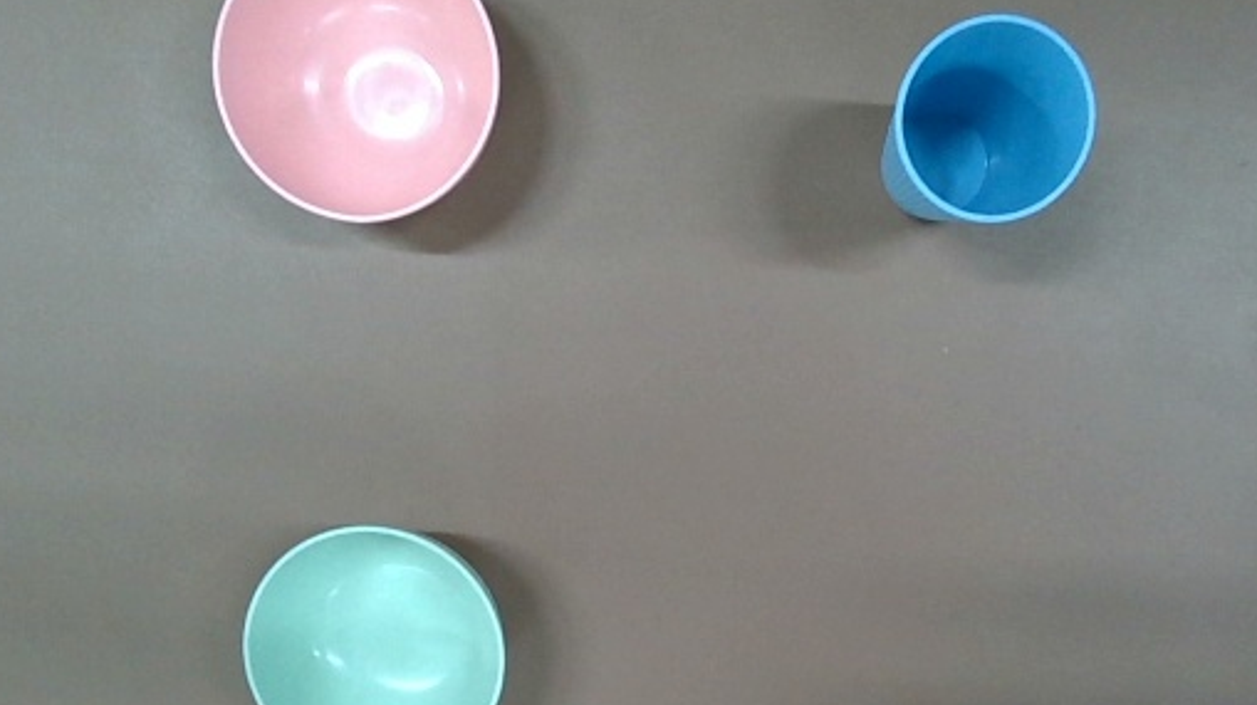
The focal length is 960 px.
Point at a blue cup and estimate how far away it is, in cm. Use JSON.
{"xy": [995, 110], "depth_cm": 45.9}
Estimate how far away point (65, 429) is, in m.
0.53
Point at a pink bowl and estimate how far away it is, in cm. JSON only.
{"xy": [352, 45], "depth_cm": 48.0}
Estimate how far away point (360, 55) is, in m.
0.48
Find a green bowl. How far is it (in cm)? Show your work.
Location: (374, 639)
Edge pixels: (243, 653), (503, 653)
Size in the image = 503 - 243 = 260 px
Actual size ~ 13.3 cm
Distance = focal length * actual size / size in the image = 960 * 13.3 / 260 = 49.1 cm
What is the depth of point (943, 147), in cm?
49.4
